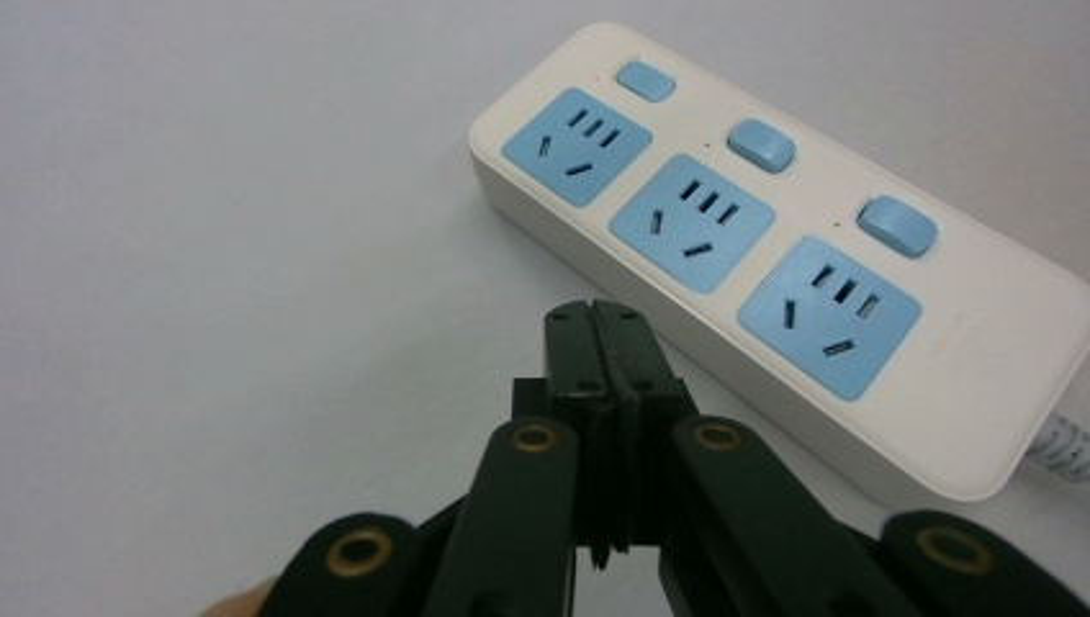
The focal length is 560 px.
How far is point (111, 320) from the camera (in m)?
0.193
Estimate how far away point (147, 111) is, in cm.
23.2
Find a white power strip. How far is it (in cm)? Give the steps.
Position in the image: (849, 302)
Edge pixels: (488, 109), (1040, 424)
Span in pixels = sqrt((1040 - 488)^2 + (424 - 109)^2) = 636 px
Physical span ≈ 16.9 cm
Distance = focal length * physical span / span in pixels = 560 * 16.9 / 636 = 14.9 cm
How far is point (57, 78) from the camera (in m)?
0.244
